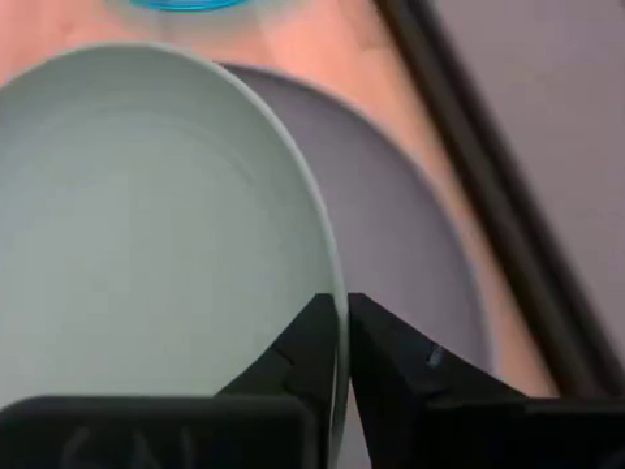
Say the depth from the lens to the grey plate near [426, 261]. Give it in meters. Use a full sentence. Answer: The grey plate near [426, 261] is at a depth of 0.173 meters.
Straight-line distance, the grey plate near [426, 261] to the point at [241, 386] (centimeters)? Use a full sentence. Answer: The grey plate near [426, 261] and the point at [241, 386] sit about 12.6 centimeters from each other.
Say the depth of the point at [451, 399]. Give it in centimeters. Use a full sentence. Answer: In camera coordinates, the point at [451, 399] has a depth of 5.7 centimeters.
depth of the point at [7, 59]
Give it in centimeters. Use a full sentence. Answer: From where the picture was taken, the point at [7, 59] is about 23.2 centimeters away.
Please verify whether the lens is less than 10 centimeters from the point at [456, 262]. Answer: No.
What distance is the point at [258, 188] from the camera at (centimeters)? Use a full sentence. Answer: The camera is separated from the point at [258, 188] by 12.2 centimeters.
